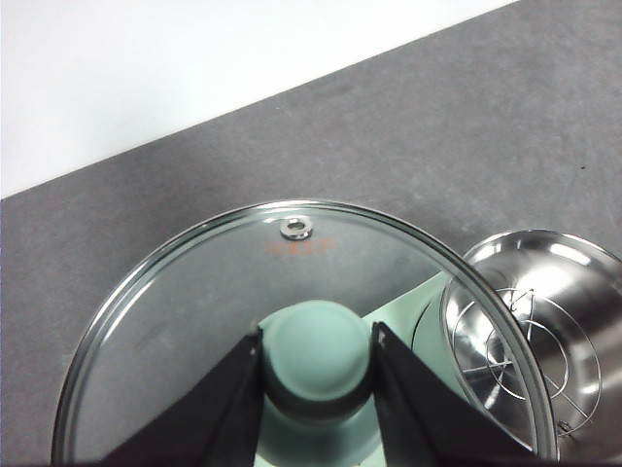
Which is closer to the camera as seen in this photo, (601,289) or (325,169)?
(601,289)

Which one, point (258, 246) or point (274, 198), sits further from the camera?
point (274, 198)

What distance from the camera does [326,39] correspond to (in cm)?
54.9

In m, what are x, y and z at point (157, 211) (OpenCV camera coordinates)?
(-0.171, -0.024, 0.472)

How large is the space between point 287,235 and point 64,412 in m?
0.097

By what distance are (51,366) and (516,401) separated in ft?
1.276

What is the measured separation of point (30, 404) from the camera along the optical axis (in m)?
0.370

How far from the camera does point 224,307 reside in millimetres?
168

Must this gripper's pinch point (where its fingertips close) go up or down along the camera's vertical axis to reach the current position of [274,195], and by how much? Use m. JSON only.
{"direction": "up", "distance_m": 0.073}

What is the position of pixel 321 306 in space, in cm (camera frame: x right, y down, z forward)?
(0.1, 1.9, 11.5)

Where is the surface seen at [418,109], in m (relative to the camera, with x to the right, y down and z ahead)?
(0.130, -0.162, 0.574)

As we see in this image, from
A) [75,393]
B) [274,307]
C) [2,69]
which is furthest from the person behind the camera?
[2,69]

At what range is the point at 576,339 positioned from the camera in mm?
357

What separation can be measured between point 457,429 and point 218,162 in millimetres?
472

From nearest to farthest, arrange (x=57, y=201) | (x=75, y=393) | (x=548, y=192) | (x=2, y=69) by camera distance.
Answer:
(x=75, y=393)
(x=2, y=69)
(x=57, y=201)
(x=548, y=192)

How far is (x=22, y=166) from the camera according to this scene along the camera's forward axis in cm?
45.0

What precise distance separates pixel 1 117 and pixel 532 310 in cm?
48.8

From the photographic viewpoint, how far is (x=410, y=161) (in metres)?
0.530

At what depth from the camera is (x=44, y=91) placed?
400 millimetres

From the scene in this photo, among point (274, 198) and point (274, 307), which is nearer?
point (274, 307)

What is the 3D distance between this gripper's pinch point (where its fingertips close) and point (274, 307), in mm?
57

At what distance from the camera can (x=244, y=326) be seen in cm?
16.9

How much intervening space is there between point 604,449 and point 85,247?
19.07 inches

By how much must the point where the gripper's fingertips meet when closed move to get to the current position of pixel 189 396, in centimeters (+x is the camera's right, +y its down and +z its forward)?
(-2.6, 0.2, -3.8)

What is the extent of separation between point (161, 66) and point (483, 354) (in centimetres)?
40.7

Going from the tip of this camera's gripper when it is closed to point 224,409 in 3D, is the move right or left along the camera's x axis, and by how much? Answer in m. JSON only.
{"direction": "left", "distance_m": 0.018}

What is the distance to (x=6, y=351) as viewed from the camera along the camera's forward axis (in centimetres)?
39.0
